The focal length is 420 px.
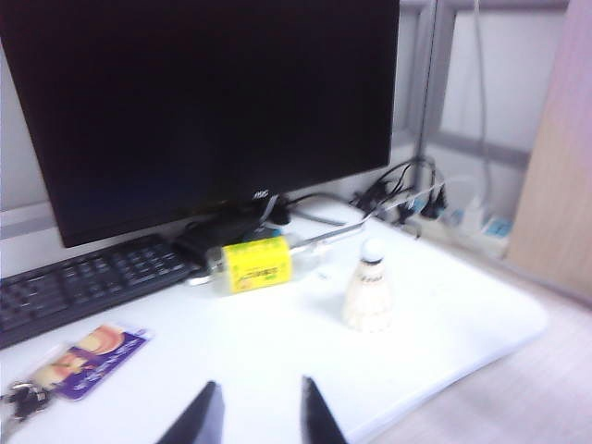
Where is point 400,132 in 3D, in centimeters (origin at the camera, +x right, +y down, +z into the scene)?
(22.0, -20.5, 95.3)

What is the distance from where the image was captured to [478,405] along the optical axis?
47.6 centimetres

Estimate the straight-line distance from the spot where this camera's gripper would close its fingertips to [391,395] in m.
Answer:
0.363

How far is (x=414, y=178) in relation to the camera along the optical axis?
0.945 meters

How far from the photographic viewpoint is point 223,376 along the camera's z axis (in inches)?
17.30

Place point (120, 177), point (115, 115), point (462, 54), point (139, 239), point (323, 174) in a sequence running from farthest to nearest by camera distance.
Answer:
point (462, 54), point (323, 174), point (139, 239), point (120, 177), point (115, 115)

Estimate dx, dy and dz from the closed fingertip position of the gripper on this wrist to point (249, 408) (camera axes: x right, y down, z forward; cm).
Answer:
(-4.3, 14.0, 31.0)

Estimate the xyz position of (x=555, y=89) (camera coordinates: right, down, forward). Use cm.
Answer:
(36.0, -19.2, 60.3)

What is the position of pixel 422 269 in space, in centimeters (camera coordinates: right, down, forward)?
(17.5, 6.9, 62.1)

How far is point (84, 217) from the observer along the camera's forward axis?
521 millimetres

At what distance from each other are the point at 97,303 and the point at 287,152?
0.334m

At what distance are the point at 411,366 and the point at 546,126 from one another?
16.61 inches

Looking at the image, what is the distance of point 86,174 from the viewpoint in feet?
1.644

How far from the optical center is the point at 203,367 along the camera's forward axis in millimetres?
452

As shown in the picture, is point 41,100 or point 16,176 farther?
point 16,176

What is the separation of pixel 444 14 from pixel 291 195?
488 millimetres

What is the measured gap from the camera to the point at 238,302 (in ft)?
1.818

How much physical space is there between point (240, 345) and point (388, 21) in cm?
52.3

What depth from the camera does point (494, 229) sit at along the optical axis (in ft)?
2.576

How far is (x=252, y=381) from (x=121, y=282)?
0.233 metres

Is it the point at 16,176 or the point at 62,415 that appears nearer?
the point at 62,415

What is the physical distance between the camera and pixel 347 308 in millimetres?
503

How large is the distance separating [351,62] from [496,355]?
0.453 m

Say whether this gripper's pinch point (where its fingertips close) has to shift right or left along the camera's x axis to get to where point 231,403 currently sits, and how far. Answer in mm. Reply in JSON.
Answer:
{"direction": "left", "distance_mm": 61}

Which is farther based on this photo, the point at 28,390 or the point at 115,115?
the point at 115,115

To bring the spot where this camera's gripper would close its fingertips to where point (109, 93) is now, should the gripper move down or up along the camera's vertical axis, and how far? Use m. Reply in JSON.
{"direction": "up", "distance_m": 0.184}

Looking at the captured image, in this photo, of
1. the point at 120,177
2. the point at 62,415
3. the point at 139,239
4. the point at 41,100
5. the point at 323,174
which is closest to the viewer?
the point at 62,415
